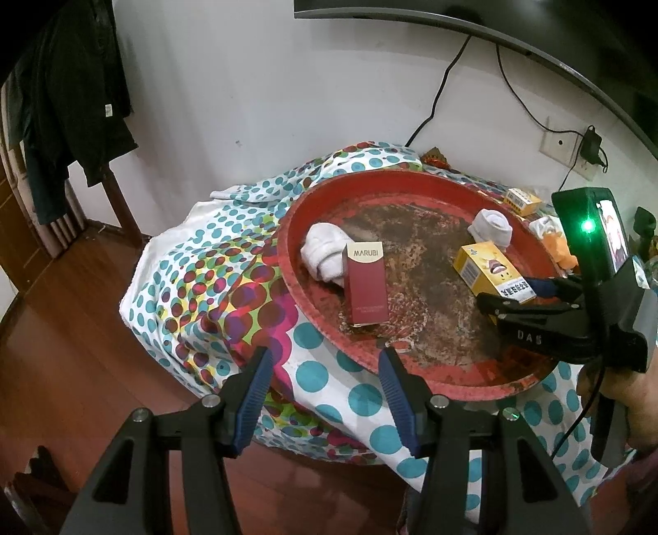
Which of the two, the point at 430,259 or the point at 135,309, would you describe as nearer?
the point at 430,259

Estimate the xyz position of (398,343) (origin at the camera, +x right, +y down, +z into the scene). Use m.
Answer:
(0.059, 0.047, 0.192)

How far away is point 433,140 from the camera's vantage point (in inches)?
16.86

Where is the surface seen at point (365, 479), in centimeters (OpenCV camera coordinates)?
(12.4, 59.4, 59.3)

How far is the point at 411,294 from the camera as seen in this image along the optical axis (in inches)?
8.94

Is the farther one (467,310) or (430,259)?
(430,259)

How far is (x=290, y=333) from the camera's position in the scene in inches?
7.88

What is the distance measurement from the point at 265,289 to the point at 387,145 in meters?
0.397

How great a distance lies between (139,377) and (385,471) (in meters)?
0.969

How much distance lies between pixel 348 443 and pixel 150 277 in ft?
1.473

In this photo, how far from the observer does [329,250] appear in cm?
21.7

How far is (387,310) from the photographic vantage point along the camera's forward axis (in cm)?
18.1

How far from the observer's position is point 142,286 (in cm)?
40.3

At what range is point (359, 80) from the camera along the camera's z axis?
38.9 centimetres

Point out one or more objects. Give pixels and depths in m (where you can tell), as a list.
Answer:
- dark red MARUBI box (366, 288): 0.181 m
- dotted tablecloth (214, 288): 0.364 m
- wooden floor (62, 350)

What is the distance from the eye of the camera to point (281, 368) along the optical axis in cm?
18.3

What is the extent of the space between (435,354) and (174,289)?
39.1 cm

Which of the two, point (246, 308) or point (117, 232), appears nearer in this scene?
point (246, 308)
